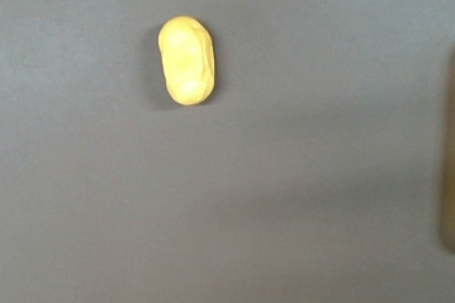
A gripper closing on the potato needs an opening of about 58mm.
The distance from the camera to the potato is 512mm.
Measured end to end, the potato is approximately 92mm.
